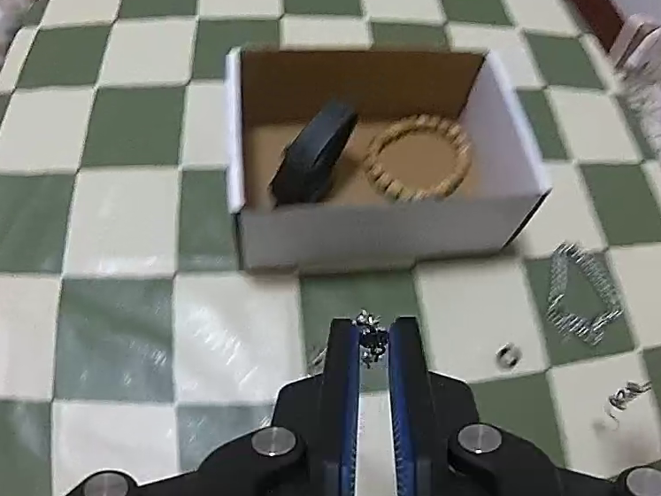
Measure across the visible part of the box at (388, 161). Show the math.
Real size ≈ 13.8 cm
Edges: (388, 50), (388, 267)
Apparent size = 267 - 50 = 217 px
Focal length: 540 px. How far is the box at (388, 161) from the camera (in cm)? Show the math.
Distance = focal length · real size / apparent size = 540 · 13.8 / 217 = 34.3 cm
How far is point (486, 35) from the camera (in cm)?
47.1
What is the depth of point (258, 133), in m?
0.367
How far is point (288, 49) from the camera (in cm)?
32.2
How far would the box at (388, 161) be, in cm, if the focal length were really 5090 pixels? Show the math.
Distance = focal length · real size / apparent size = 5090 · 13.8 / 217 = 323.7 cm
